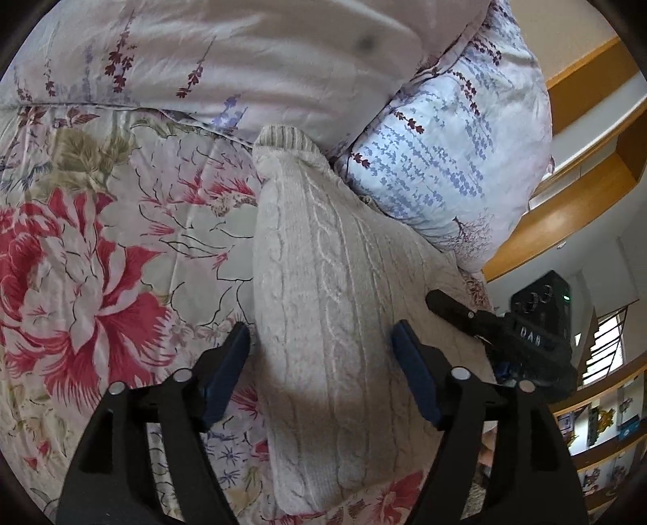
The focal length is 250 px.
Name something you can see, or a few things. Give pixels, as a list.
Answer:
- cream cable-knit sweater (324, 307)
- floral bedspread (101, 263)
- wooden headboard (566, 210)

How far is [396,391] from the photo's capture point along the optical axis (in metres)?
0.106

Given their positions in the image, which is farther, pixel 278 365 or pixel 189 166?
pixel 189 166

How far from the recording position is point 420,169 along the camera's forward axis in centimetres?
23.5

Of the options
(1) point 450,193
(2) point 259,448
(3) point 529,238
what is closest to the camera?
(2) point 259,448

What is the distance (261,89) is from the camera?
140mm

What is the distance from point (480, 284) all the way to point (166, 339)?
595mm

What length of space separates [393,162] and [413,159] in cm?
2.2

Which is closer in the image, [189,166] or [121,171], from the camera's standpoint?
[121,171]

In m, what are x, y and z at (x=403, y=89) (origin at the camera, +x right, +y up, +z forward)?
(0.085, 0.184, 0.204)

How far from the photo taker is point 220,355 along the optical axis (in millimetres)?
85

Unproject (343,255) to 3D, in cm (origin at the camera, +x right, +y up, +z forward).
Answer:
(1.1, 0.5, 12.7)

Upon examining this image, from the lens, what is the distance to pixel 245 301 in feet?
0.432

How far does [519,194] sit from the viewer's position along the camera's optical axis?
11.90 inches

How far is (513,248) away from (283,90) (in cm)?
174.8

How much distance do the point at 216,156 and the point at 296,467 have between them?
200 millimetres

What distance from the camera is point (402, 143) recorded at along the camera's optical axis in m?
0.220

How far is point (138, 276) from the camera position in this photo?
99 mm
